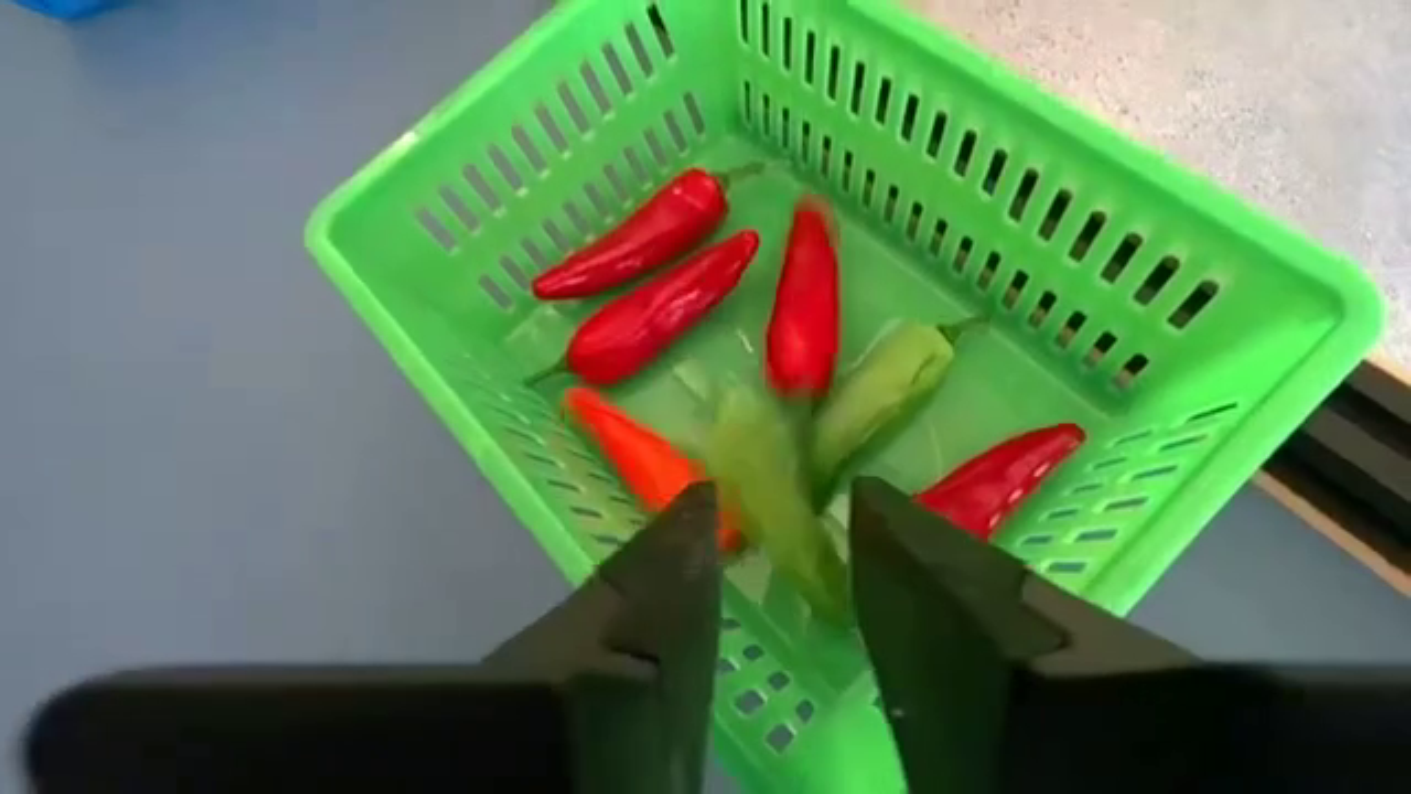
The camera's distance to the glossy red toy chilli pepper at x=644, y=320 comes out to 173 millimetres.
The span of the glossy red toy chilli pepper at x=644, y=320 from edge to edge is 15 millimetres.
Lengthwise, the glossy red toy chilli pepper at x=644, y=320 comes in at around 54 millimetres.
